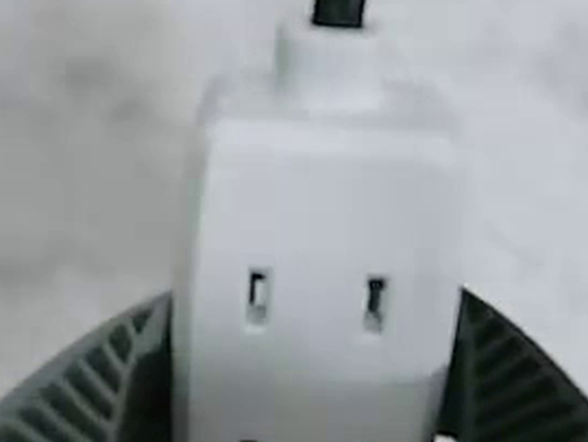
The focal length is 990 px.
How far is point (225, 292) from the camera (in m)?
0.10
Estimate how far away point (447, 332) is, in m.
0.10
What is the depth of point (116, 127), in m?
0.16
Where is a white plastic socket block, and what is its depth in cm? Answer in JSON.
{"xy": [314, 297], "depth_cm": 9.9}
